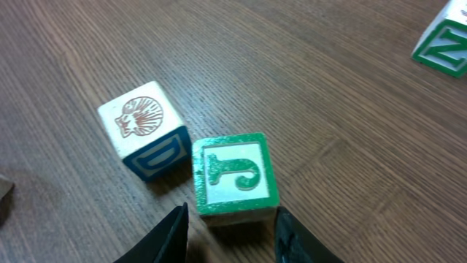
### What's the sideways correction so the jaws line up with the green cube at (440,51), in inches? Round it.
right: 5 inches

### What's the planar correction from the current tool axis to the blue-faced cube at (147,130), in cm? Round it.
left: 4 centimetres, up: 3 centimetres

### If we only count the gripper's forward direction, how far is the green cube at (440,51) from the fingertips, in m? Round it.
0.08 metres

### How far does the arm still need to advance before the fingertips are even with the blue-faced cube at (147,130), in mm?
19 millimetres

